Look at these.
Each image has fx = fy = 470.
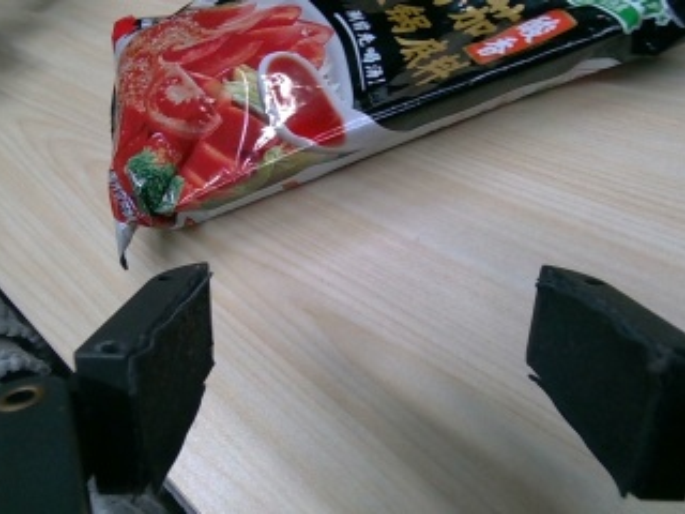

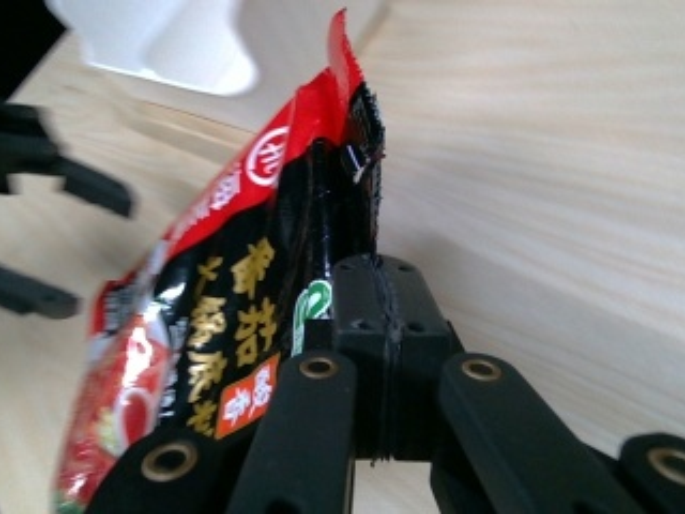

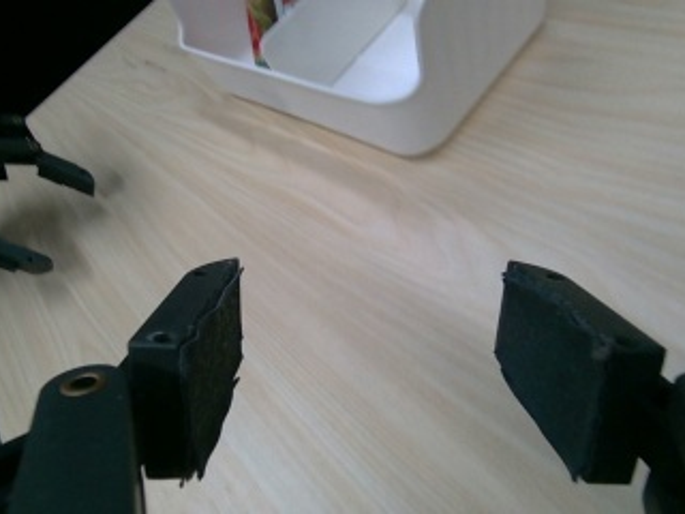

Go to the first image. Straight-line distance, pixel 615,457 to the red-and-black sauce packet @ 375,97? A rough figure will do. 127 millimeters
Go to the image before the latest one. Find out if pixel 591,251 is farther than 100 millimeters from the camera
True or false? true
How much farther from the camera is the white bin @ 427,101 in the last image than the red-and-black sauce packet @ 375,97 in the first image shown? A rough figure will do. 58 millimeters
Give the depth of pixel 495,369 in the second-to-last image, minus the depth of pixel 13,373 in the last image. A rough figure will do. -226 millimeters
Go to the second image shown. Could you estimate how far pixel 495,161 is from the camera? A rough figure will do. 226 millimeters
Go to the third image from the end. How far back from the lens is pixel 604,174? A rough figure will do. 152 millimeters
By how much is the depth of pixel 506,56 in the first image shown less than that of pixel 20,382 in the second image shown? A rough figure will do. 145 millimeters
